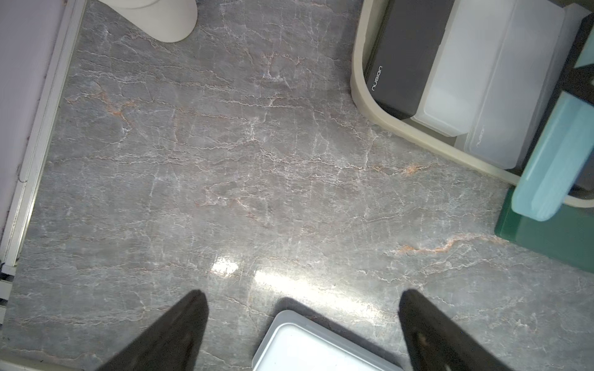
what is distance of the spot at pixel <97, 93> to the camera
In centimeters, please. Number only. 23.7
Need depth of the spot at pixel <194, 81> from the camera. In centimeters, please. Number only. 24.7
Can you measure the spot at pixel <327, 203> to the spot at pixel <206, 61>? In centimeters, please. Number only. 21.8
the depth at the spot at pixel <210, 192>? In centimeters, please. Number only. 25.5
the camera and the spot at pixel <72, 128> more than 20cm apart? Yes.
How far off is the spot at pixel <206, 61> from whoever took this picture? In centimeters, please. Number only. 24.7
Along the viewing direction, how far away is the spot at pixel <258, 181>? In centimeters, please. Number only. 26.0
